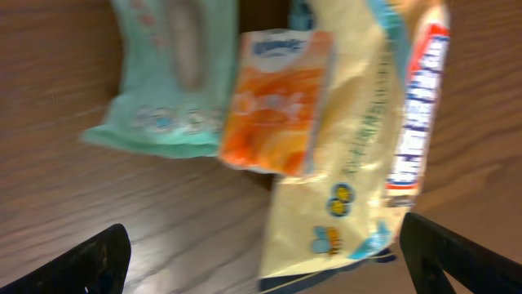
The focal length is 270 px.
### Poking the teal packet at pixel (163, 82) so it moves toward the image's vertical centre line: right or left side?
left

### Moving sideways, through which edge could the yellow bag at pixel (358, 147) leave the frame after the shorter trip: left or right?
right

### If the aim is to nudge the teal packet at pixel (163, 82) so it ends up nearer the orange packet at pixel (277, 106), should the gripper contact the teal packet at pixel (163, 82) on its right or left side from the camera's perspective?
left

